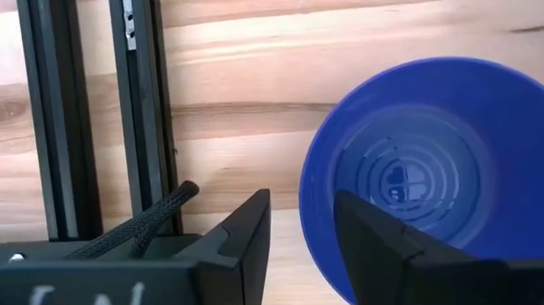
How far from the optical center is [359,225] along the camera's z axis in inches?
3.03

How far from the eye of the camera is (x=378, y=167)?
0.154 m

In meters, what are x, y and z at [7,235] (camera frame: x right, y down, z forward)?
(-0.178, 0.056, 0.194)

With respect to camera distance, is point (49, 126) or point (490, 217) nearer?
point (490, 217)

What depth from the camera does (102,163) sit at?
186 mm

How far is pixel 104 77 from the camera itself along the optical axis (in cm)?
18.2

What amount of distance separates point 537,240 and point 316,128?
11.8 centimetres

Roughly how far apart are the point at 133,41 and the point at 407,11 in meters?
0.159

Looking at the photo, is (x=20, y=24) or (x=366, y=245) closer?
(x=366, y=245)

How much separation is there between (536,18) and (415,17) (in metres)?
0.064

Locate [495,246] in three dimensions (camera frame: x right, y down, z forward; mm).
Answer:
(111, 47, 137)

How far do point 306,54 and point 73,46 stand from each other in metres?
0.143

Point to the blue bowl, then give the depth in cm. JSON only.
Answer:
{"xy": [417, 169], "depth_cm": 15.3}

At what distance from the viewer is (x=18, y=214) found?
0.190 metres

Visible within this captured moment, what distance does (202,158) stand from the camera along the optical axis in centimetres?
18.2

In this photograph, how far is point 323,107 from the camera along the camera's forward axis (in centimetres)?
17.1

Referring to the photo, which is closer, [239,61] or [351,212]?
[351,212]

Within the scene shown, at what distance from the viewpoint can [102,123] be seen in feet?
0.605
